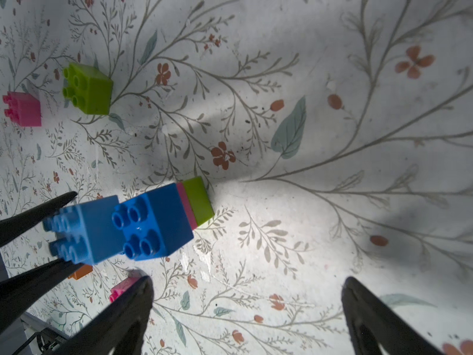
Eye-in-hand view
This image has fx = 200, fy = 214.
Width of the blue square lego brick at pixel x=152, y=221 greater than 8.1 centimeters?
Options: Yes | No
No
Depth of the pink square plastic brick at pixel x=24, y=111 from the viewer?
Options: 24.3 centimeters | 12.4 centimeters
24.3 centimeters
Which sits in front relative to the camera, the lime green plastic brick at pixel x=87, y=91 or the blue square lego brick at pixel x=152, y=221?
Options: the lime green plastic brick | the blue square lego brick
the blue square lego brick
